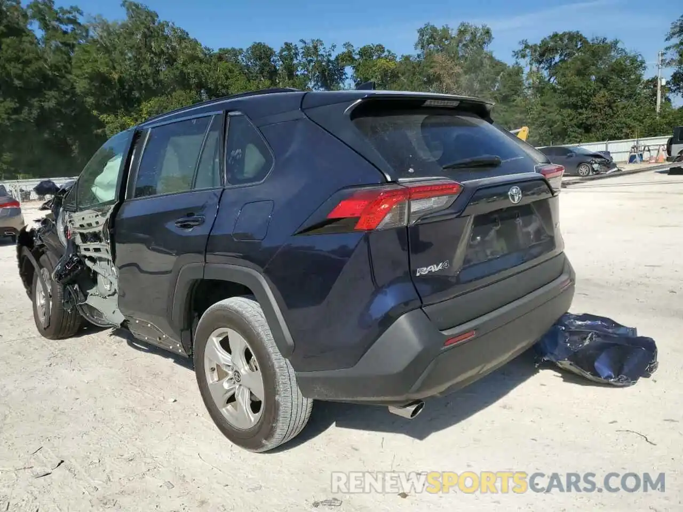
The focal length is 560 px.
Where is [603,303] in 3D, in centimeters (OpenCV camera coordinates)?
(248, 45, 527)

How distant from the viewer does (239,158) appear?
307cm

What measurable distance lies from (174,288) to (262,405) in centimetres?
95

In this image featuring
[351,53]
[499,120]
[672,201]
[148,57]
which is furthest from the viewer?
[351,53]

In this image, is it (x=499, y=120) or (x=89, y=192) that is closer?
(x=89, y=192)

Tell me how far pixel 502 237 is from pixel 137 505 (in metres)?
2.26

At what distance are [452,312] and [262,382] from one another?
1.06 m

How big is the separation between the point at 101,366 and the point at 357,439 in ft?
8.09

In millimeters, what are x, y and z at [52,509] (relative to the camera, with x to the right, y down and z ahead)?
(-1408, 1234, 2707)

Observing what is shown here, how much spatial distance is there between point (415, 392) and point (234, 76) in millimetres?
56120

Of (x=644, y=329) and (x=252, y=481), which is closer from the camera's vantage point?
(x=252, y=481)

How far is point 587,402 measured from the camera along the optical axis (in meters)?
3.39

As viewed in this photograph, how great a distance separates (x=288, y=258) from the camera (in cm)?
261

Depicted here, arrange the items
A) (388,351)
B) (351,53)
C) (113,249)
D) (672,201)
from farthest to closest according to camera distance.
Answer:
(351,53) > (672,201) > (113,249) > (388,351)

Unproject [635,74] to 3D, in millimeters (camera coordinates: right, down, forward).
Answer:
(23976, -14786, 45344)

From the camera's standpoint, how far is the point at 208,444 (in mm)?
3227

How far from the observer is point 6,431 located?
349cm

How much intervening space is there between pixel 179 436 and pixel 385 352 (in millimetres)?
1605

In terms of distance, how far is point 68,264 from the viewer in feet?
15.1

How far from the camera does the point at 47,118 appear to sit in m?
48.5

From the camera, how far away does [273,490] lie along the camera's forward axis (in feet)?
9.04

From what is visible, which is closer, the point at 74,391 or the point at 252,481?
the point at 252,481

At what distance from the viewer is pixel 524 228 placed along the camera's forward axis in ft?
9.99
